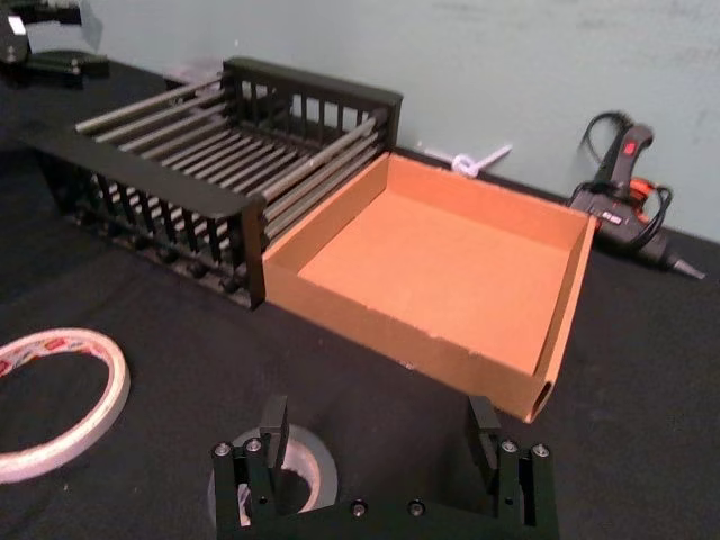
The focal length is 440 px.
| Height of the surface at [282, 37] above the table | 9.1 cm |
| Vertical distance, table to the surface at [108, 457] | 0.0 cm |
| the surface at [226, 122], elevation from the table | 2.5 cm |
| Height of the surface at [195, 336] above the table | 0.0 cm |
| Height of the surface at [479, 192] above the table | 3.0 cm |
